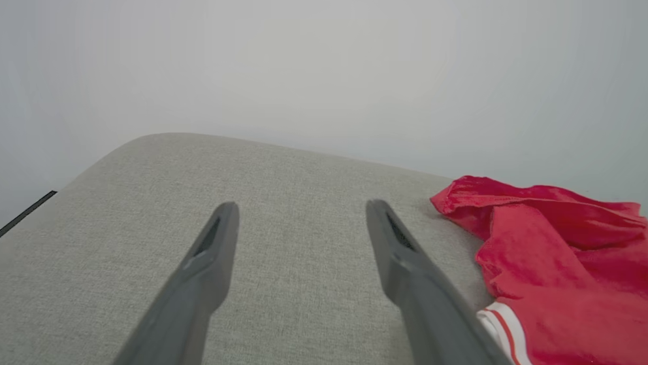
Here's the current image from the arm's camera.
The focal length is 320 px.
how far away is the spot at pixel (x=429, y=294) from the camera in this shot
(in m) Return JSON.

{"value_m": 0.071}

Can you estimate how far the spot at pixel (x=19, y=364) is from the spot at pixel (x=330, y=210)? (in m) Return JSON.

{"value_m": 0.263}

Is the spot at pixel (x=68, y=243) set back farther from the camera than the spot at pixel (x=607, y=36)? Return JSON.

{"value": false}

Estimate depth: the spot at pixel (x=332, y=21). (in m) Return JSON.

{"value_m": 0.498}

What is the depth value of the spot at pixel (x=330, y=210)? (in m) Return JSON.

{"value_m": 0.340}

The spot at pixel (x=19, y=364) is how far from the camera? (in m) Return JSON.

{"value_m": 0.185}

